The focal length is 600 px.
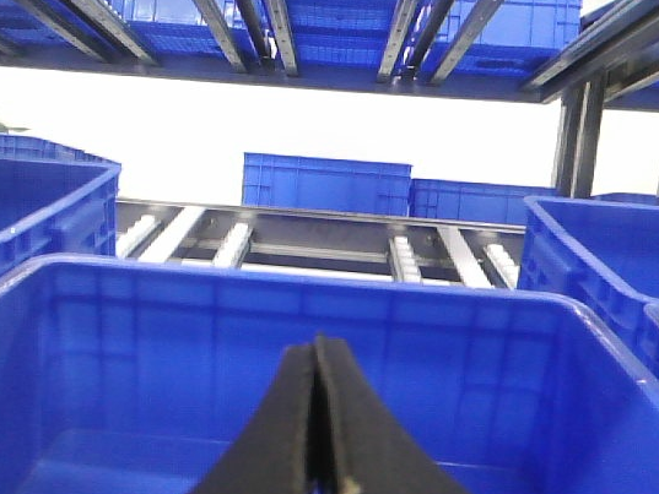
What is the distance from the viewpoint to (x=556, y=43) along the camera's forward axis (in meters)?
1.71

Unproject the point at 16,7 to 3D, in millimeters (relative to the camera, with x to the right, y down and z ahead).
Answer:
(-867, -663, 1631)

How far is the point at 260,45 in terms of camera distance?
179.6 centimetres

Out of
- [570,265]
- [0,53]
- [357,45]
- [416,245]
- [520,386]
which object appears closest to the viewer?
[520,386]

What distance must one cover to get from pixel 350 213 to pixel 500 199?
781 mm

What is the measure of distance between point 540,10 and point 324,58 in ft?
2.14

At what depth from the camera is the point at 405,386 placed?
495 mm

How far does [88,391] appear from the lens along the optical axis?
505 mm

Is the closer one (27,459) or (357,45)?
(27,459)

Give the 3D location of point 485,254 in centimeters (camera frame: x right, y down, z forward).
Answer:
(27.9, 1.3, 110.1)

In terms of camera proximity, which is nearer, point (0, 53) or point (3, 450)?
point (3, 450)

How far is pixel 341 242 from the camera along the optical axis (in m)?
1.16

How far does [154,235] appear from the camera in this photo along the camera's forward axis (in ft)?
3.54

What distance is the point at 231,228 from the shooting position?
114.6 centimetres

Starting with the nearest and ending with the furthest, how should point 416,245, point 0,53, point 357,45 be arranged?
point 416,245, point 357,45, point 0,53

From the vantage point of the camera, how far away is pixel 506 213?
5.904 ft

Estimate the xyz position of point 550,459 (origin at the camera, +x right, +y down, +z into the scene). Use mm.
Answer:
(168, 161, 479)

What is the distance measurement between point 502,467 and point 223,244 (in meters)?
0.65

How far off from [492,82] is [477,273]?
129.0 cm

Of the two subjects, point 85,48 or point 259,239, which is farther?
point 85,48

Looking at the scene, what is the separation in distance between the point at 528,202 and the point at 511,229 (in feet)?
1.33

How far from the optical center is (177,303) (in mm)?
474

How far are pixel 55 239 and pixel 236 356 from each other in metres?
0.24
